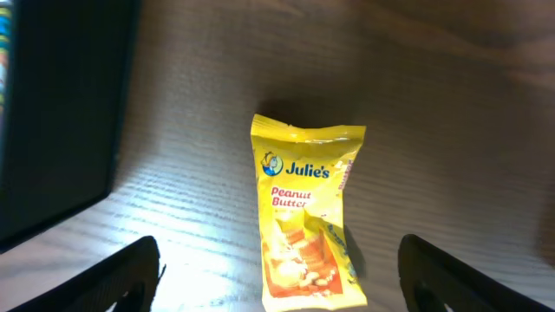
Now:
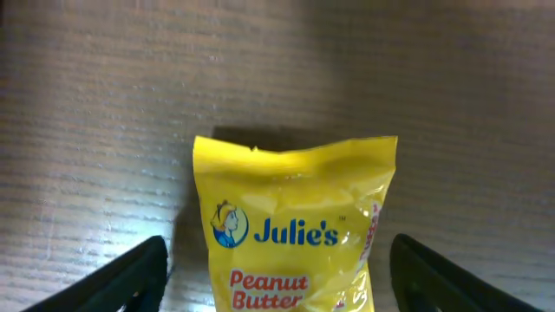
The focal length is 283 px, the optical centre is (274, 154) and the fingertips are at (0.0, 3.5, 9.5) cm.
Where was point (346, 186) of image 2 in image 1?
[336, 149]
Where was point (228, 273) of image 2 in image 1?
[270, 188]
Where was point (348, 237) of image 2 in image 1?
[334, 174]
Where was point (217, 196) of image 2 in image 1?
[265, 148]
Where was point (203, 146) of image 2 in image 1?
[259, 121]
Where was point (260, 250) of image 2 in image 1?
[288, 177]
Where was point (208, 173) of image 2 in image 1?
[261, 136]
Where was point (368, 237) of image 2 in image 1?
[344, 177]
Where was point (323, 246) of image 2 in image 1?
[321, 178]
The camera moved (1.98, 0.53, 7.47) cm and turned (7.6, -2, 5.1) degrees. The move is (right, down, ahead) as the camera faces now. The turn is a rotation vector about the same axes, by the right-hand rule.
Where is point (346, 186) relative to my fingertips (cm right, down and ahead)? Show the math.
Same point in image 1: (336, 149)
Lens distortion: small
Without the rotation = (336, 149) rotated by (-7.6, 2, -5.1) degrees = (348, 181)
Parallax in y = 181 - 186 = -5 px, too small to triangulate
Depth by eye ≈ 8.2 cm
Right of the camera = (x - centre x) × depth / focal length = (346 - 274) × 8.2 / 283 = 2.1 cm
Down from the camera = (y - centre y) × depth / focal length = (186 - 154) × 8.2 / 283 = 0.9 cm
Offset = (right, down, depth) - fingertips = (2.1, 0.9, 8.2) - (0.0, 3.5, 9.5) = (2.1, -2.6, -1.3) cm
Between the fingers? no
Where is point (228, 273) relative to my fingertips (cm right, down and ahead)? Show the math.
Same point in image 1: (270, 188)
Lens distortion: small
Without the rotation = (270, 188) rotated by (-7.6, 2, -5.1) degrees = (285, 227)
Parallax in x = 285 - 228 = 57 px
Pixels from centre = 285 - 274 = 11 px
Depth = (focal length × move right - pixels from centre × move ahead) / parallax = (283 × 1.98 - 11 × 7.47) / 57 = (560.34 - 82.17) / 57 = 478.17 / 57 = 8.4 cm
Right of the camera = (x - centre x) × depth / focal length = (228 - 274) × 8.4 / 283 = -1.4 cm
Down from the camera = (y - centre y) × depth / focal length = (273 - 154) × 8.4 / 283 = 3.5 cm
Offset = (right, down, depth) - fingertips = (-1.4, 3.5, 8.4) - (0.0, 3.5, 9.5) = (-1.4, 0.0, -1.1) cm
Between the fingers? yes
